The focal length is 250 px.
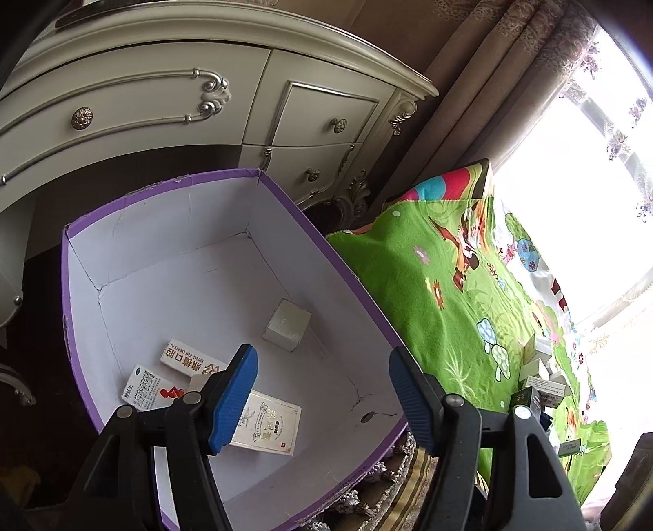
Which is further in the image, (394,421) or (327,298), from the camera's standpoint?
(327,298)

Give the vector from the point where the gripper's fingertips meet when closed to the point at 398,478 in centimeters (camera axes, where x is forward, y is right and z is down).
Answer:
(0.5, 5.6, 10.9)

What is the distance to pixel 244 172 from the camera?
26.3 centimetres

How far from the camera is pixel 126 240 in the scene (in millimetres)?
214

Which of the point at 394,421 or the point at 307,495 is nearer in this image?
the point at 307,495

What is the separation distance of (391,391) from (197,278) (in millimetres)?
262

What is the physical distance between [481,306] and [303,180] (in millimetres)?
373

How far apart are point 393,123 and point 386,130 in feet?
0.074

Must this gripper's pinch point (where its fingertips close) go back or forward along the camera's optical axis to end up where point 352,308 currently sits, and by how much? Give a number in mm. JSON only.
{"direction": "forward", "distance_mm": 118}

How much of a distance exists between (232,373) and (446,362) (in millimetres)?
219

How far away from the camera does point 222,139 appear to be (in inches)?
11.23

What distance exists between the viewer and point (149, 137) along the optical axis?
0.725 ft

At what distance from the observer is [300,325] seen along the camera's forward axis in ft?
0.916

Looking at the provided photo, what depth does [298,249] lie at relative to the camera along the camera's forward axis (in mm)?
279

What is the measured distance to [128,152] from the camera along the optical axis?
0.218m

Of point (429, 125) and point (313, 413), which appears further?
point (429, 125)

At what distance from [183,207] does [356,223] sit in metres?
0.488

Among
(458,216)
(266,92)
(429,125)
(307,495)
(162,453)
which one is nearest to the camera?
(307,495)

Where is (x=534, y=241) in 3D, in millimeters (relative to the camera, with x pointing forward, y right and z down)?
(532, 617, -118)

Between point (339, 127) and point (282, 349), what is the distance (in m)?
0.337

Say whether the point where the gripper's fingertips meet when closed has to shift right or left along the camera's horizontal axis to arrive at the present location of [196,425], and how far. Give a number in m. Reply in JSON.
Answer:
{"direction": "left", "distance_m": 0.039}

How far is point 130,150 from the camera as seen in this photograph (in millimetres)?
216

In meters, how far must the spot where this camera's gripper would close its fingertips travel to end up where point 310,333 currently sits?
0.184

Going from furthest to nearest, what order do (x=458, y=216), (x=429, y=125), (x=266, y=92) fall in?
(x=429, y=125), (x=458, y=216), (x=266, y=92)

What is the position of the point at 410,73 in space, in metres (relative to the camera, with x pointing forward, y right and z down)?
(0.302, 0.152, -0.359)

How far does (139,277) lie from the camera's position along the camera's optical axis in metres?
0.255

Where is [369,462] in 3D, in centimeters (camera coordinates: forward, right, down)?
(15.2, 3.6, 13.5)
